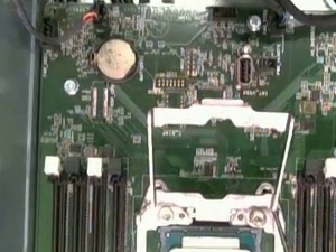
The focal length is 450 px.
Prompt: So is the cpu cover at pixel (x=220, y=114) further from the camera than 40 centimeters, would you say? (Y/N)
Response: N

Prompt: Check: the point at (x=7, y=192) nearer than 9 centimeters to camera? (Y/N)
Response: N

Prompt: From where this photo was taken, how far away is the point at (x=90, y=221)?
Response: Approximately 23 centimeters

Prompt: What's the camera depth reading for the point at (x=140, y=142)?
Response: Approximately 23 centimeters

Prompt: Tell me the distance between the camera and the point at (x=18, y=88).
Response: Approximately 22 centimeters

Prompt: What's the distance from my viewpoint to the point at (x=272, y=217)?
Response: Approximately 22 centimeters

